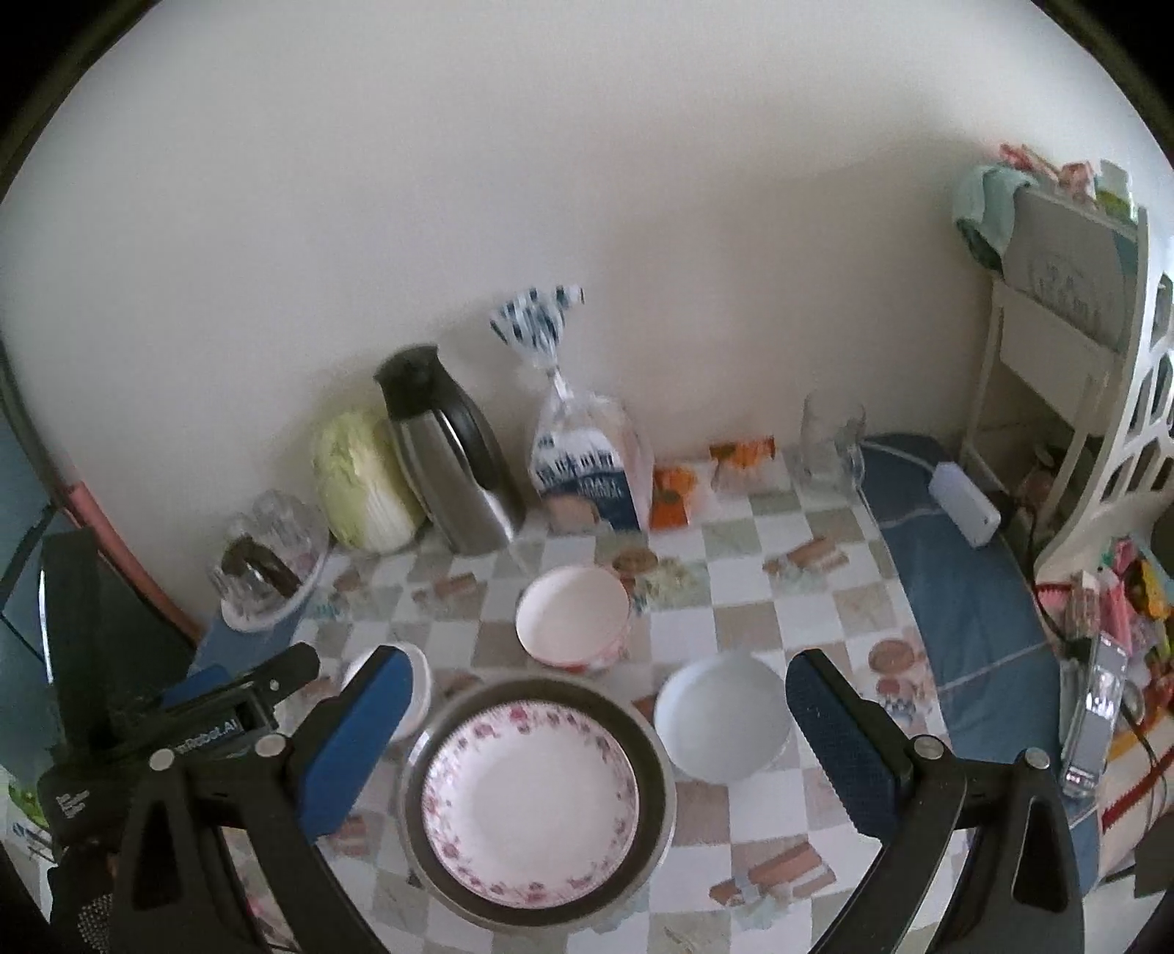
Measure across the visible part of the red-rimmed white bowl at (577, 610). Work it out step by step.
Real size ≈ 11.4 cm
Edge pixels: (516, 619), (630, 619)
Apparent size = 630 − 516 = 114 px
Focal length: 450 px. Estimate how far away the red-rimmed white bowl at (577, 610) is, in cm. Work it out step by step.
Distance = focal length × real size / apparent size = 450 × 11.4 / 114 = 45.0 cm
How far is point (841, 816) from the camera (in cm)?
27.8
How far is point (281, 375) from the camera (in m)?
0.548
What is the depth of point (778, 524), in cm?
52.2
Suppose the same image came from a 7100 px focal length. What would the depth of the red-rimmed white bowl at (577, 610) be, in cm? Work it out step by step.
Distance = focal length × real size / apparent size = 7100 × 11.4 / 114 = 710.0 cm
